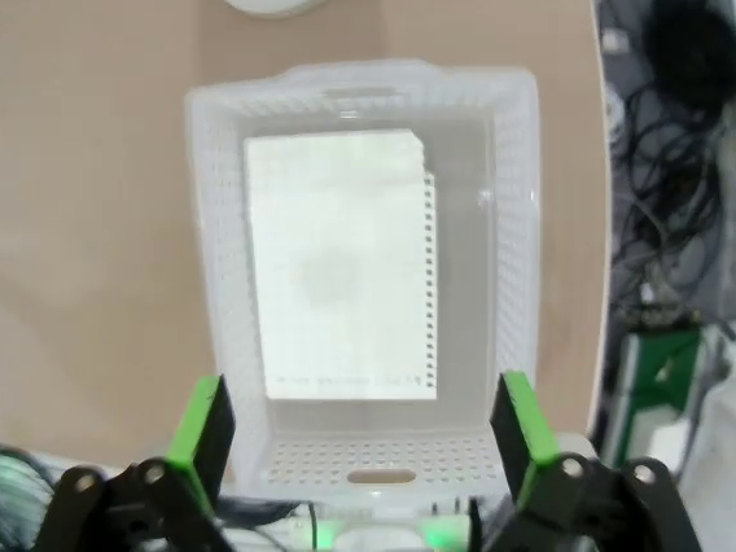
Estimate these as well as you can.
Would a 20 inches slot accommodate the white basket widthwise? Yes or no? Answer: Yes
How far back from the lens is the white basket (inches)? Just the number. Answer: 11.3
